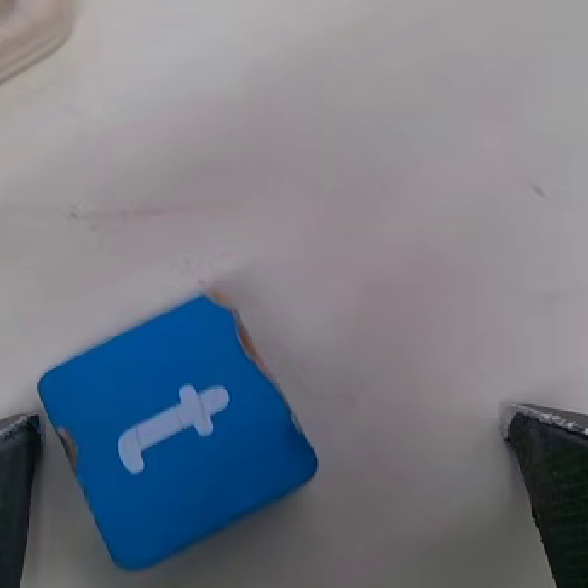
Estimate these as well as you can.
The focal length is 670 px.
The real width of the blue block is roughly 30mm.
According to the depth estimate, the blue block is 93mm from the camera.
